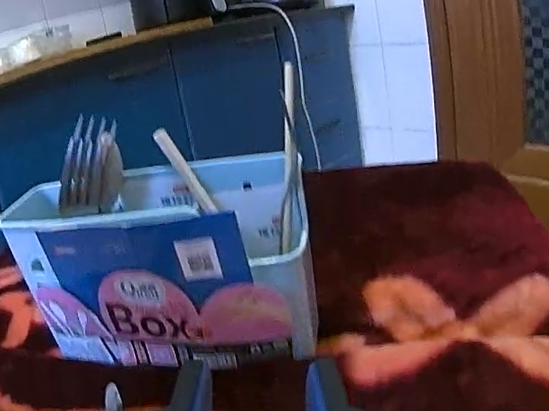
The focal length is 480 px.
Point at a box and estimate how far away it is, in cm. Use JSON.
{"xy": [160, 283], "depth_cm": 25.4}
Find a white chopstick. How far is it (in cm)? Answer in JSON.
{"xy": [165, 142], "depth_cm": 28.7}
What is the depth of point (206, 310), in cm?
26.1
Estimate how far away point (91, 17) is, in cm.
130.1
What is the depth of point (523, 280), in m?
0.30
